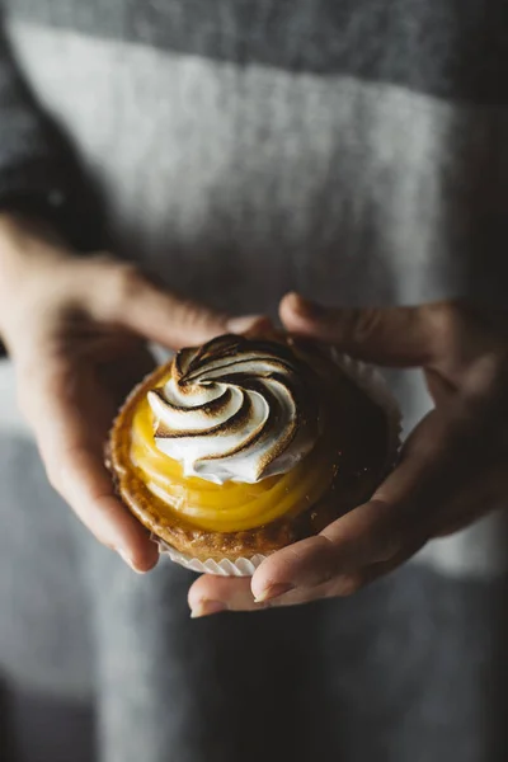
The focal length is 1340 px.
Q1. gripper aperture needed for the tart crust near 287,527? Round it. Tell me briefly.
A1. roughly 8 centimetres

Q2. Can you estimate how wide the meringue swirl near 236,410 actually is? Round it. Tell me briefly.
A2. Something like 5 centimetres.

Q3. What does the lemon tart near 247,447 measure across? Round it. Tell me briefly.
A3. It's about 8 centimetres across.

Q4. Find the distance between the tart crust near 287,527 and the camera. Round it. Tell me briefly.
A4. 38 centimetres from the camera.

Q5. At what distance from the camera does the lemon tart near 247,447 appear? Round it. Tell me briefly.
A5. Roughly 37 centimetres from the viewpoint.

